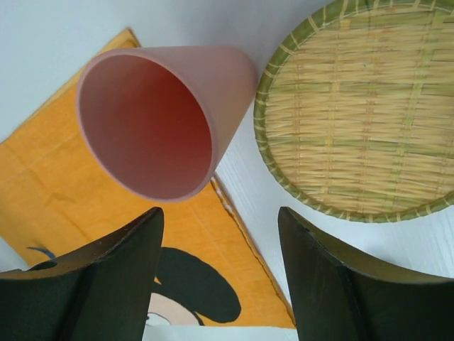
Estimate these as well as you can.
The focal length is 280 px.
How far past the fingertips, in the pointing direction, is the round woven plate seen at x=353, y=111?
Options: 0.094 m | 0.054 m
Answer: 0.094 m
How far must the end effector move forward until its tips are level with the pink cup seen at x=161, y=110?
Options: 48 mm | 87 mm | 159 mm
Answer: 87 mm
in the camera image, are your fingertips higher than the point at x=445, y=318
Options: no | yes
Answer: yes
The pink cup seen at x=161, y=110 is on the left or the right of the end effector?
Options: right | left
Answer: left
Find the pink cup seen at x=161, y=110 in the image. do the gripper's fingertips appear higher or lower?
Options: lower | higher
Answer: lower
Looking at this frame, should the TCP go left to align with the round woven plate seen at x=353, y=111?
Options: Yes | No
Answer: No
